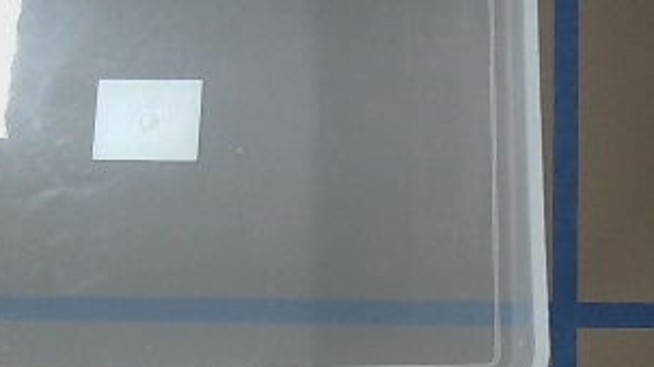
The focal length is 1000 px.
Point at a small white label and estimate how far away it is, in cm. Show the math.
Position in the image: (145, 119)
Edges: (96, 120), (199, 120)
Span in the image = 199 - 96 = 103 px
Real span ≈ 4.4 cm
Distance = focal length × real span / span in the image = 1000 × 4.4 / 103 = 42.7 cm
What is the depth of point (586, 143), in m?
0.403
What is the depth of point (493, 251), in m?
0.401
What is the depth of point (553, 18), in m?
0.411
